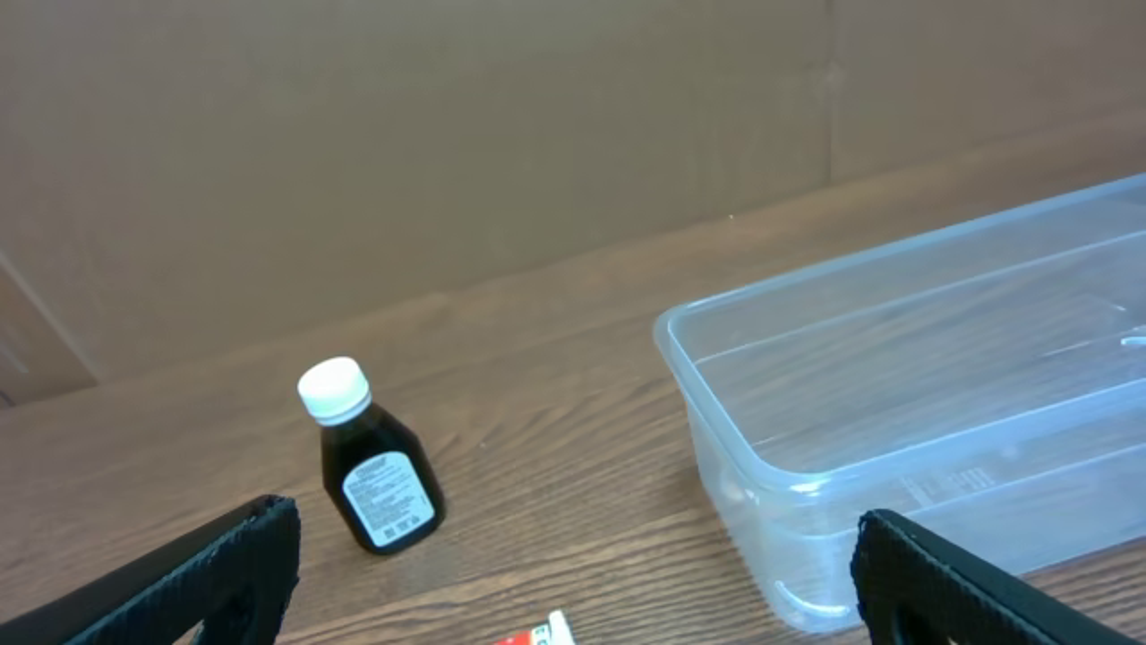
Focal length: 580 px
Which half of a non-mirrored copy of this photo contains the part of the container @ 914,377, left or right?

Right

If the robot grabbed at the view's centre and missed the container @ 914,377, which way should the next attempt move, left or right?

Right

